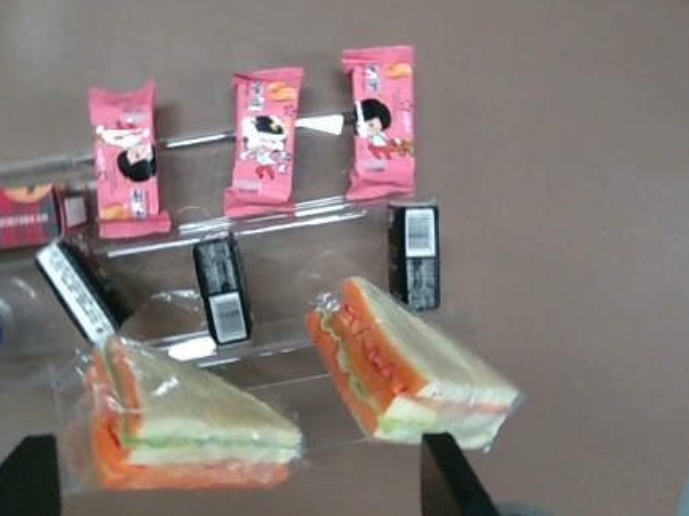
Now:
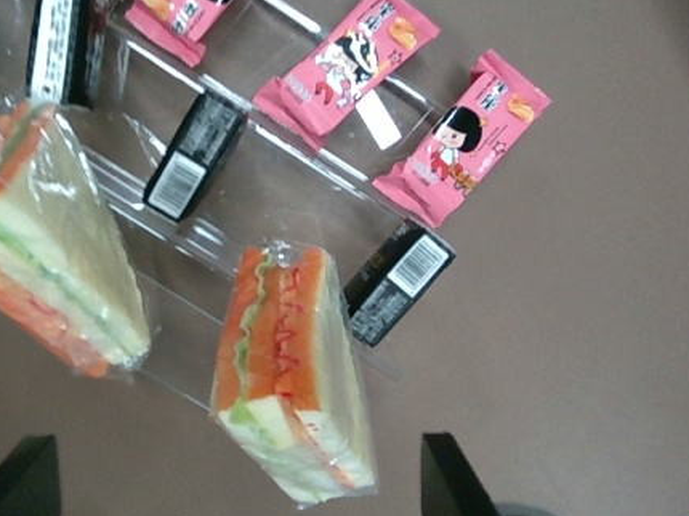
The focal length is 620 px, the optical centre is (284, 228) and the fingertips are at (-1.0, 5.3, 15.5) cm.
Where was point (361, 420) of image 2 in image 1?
[470, 361]
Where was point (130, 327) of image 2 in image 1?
[277, 430]
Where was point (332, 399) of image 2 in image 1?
[434, 367]
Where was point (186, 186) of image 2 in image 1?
[234, 312]
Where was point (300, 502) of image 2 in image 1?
[482, 446]
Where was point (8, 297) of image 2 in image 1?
[192, 475]
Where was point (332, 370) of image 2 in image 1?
[419, 349]
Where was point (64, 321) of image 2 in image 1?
[236, 461]
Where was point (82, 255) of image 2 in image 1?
[212, 412]
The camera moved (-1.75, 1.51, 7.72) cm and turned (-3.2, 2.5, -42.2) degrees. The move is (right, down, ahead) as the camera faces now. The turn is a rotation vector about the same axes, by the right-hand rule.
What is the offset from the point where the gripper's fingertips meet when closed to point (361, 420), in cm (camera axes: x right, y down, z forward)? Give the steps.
Match in image 1: (470, 361)
Lens distortion: small
Without the rotation = (470, 361) rotated by (3.2, -2.5, 42.2) degrees = (319, 406)
Parallax in x = 319 − 361 = -42 px
Pixels from centre = 319 − 284 = 35 px
Depth = (focal length × move right − pixels from centre × move ahead) / parallax = (620 × (-1.75) − 35 × 7.72) / (-42) = (-1085 − 270.2) / (-42) = -1355.2 / (-42) = 32.3 cm
Right of the camera = (x − centre x) × depth / focal length = (361 − 284) × 32.3 / 620 = 4.0 cm
Down from the camera = (y − centre y) × depth / focal length = (420 − 228) × 32.3 / 620 = 10.0 cm
Offset = (right, down, depth) − fingertips = (4.0, 10.0, 32.3) − (-1.0, 5.3, 15.5) = (5.0, 4.7, 16.8) cm
If I closed now, would that point be between the fingertips? no
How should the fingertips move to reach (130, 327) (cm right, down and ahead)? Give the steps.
Match in image 1: (277, 430)
Lens distortion: small
Without the rotation = (277, 430) rotated by (3.2, -2.5, 42.2) degrees = (132, 331)
Parallax in y = 331 − 327 = 4 px, too small to triangulate
Depth by eye ≈ 31.6 cm
Right of the camera = (x − centre x) × depth / focal length = (130 − 284) × 31.6 / 620 = -7.8 cm
Down from the camera = (y − centre y) × depth / focal length = (327 − 228) × 31.6 / 620 = 5.0 cm
Offset = (right, down, depth) − fingertips = (-7.8, 5.0, 31.6) − (-1.0, 5.3, 15.5) = (-6.8, -0.3, 16.1) cm
If I closed now, would that point be between the fingertips? no
